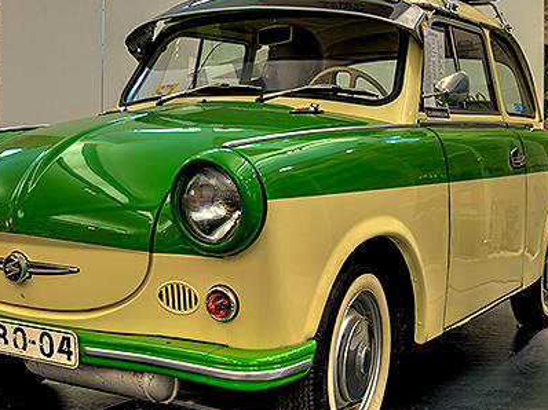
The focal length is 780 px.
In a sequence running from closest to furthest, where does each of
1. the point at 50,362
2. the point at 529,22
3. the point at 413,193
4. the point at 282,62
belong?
the point at 50,362 < the point at 413,193 < the point at 282,62 < the point at 529,22

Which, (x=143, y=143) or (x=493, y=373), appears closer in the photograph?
(x=143, y=143)

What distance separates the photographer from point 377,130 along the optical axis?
278 centimetres

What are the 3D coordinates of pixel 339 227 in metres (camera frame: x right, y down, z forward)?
(0.19, 0.07, 2.35)

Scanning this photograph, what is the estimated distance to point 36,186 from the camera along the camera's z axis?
241 cm

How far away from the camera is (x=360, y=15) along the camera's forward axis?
3194 mm

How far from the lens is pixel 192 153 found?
235cm

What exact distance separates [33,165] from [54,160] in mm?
75

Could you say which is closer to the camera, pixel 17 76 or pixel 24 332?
pixel 24 332

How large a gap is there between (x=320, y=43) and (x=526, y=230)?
4.80 ft

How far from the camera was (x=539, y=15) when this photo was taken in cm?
630

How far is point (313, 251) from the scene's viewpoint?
224 cm

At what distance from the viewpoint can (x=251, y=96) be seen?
3164 mm

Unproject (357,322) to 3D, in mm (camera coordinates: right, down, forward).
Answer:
(274, 388, 2615)

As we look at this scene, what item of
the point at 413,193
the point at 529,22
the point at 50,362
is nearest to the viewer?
the point at 50,362

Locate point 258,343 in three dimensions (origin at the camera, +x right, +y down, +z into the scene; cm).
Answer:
(-4, 37, 213)

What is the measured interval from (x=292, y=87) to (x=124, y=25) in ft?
12.7

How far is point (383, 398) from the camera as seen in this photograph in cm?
303

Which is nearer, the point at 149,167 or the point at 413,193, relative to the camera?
the point at 149,167

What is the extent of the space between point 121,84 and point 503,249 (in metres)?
4.09

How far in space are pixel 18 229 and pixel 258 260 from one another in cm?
79

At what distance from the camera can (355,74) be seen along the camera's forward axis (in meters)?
3.18

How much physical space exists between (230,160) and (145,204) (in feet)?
1.05
